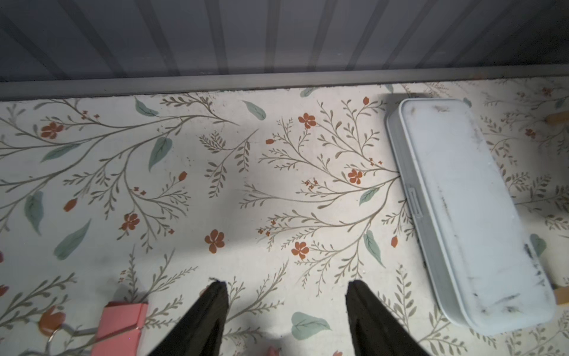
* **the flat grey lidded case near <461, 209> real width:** 9.1 centimetres
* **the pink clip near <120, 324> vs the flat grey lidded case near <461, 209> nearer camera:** the pink clip
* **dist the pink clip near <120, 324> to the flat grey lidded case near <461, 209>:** 27.6 centimetres
